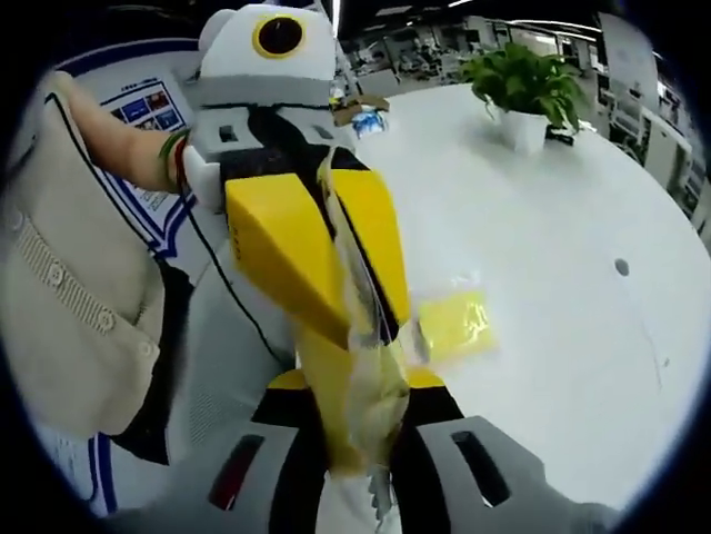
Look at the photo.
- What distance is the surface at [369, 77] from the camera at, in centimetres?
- ~206.0 centimetres
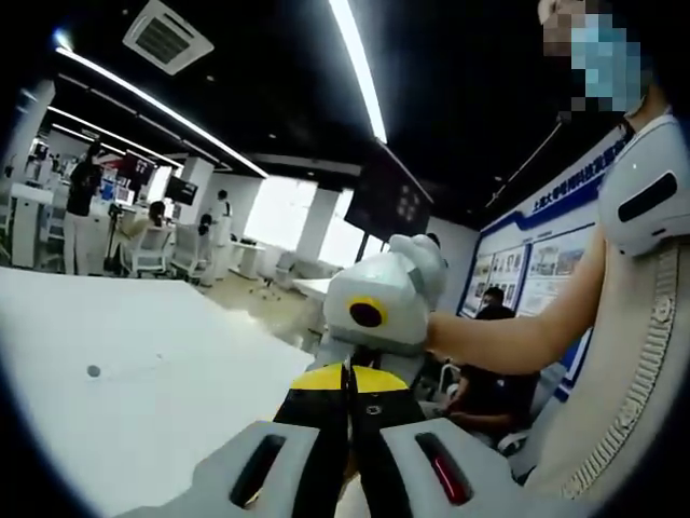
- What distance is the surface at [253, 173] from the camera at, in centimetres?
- ~543.5 centimetres
